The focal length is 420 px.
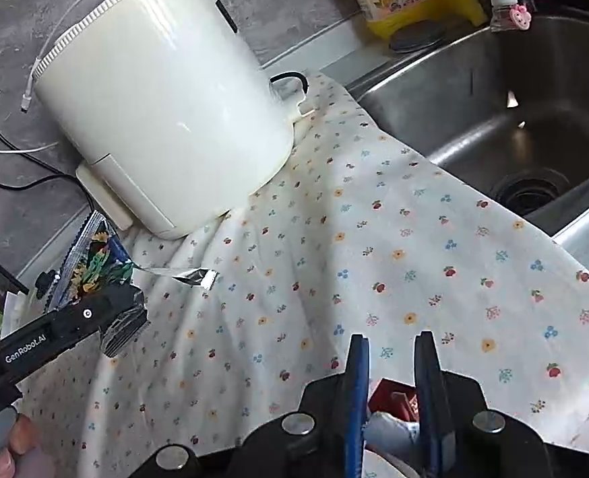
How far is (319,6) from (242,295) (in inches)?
18.23

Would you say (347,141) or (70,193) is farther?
(70,193)

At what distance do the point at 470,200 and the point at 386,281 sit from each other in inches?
3.19

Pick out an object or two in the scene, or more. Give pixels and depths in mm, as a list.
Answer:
- steel sink (542, 112): 490 mm

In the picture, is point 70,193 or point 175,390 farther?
point 70,193

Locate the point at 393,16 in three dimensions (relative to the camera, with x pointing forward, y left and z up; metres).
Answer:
(0.521, -0.127, 0.320)

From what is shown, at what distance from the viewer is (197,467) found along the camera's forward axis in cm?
6.9

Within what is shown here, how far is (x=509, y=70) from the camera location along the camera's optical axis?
1.610 ft

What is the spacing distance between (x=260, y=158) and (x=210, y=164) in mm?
52

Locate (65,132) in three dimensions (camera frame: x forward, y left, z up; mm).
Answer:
(381, 248, 108)

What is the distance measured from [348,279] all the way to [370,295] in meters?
0.022

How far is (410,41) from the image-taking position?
19.61 inches

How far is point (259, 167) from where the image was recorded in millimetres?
422

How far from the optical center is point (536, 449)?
0.058 meters

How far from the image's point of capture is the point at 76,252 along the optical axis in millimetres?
250

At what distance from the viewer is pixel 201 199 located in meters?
0.423

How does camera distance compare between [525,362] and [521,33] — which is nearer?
[525,362]

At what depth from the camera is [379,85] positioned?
1.600 feet
